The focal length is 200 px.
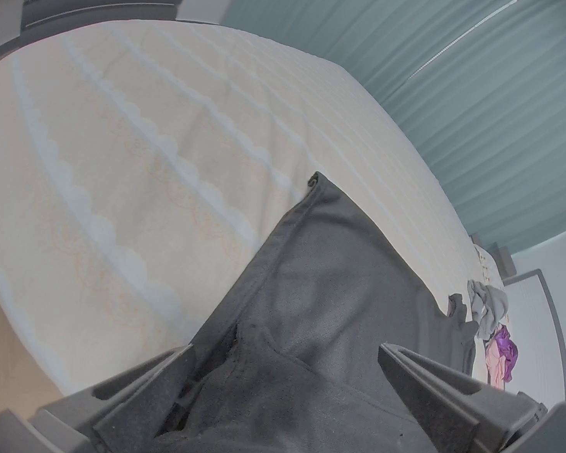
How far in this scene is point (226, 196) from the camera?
0.521ft

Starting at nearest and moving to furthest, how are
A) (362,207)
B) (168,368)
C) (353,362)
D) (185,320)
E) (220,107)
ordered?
(168,368) < (185,320) < (353,362) < (220,107) < (362,207)

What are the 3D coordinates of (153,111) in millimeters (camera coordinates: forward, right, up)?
(156, -120, 110)

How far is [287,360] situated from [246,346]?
32 millimetres

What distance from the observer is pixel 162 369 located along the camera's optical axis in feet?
0.198

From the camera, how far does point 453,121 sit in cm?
103.1

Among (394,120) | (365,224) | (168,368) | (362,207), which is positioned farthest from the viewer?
(394,120)

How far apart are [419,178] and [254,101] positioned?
2.080 ft

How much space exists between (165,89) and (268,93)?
157mm

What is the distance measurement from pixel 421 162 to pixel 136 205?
115.5cm

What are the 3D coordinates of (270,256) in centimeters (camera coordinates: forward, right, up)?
(15.1, -1.0, -2.2)

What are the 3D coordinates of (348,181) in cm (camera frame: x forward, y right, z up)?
(28.2, 9.5, 6.6)

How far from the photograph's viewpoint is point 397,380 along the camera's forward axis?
62 millimetres

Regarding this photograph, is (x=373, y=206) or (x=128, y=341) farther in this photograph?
(x=373, y=206)

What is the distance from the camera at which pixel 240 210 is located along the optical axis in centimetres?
16.0

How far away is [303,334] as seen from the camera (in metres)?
0.135

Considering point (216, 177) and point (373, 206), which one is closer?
point (216, 177)

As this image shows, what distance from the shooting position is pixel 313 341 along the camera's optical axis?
13.6 cm

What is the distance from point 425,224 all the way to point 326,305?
418 millimetres

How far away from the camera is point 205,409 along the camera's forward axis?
0.254 ft

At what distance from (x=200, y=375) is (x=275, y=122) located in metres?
0.274

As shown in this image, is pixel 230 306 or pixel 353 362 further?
pixel 353 362

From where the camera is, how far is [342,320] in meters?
0.160
